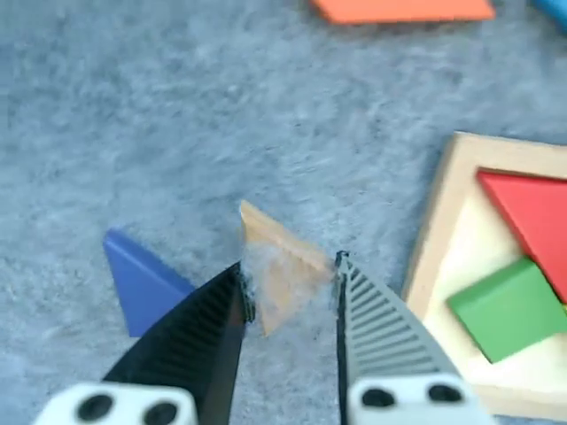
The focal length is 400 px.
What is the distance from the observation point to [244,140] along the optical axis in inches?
5.59

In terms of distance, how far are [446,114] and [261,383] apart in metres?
0.14

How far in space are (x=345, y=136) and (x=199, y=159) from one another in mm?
53

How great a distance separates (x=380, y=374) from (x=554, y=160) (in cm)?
10.4

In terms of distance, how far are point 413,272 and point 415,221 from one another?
0.76 inches

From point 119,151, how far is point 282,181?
5.9 cm

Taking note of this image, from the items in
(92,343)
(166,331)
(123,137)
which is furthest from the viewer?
(92,343)

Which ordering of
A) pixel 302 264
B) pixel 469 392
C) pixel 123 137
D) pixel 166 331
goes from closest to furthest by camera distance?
pixel 469 392 < pixel 166 331 < pixel 302 264 < pixel 123 137

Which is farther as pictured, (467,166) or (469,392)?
(467,166)

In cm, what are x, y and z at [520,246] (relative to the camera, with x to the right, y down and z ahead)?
(9.0, 1.2, 15.3)

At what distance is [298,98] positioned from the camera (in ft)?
0.45

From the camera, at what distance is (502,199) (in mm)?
140

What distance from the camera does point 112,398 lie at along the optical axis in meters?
0.07

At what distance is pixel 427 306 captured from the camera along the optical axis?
159mm

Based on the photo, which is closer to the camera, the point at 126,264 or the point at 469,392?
the point at 469,392

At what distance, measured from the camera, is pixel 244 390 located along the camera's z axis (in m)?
0.18

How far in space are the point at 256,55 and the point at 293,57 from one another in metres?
0.01

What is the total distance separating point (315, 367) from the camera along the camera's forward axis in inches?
7.06

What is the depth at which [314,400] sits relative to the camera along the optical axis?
18.7cm

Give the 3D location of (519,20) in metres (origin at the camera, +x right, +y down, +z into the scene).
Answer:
(0.075, -0.062, 0.128)

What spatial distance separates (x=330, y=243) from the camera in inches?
6.14

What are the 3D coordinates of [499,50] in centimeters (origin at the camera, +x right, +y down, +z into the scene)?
(7.0, -5.3, 13.1)

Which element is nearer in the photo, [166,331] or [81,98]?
[166,331]
